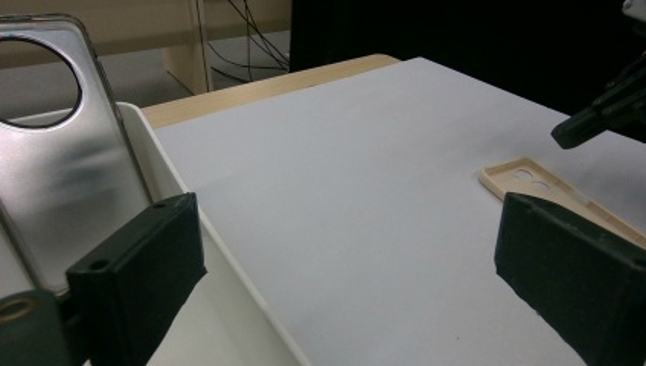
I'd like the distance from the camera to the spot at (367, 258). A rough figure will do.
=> Approx. 0.3 m
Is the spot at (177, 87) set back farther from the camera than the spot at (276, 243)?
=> Yes
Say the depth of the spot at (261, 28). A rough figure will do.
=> Approx. 1.7 m
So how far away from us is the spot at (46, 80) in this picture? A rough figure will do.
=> Approx. 1.9 m
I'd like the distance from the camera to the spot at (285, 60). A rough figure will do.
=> Approx. 2.0 m
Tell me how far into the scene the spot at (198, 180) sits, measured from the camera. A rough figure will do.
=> Approx. 0.3 m
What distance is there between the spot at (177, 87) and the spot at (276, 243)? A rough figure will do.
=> Approx. 1.9 m
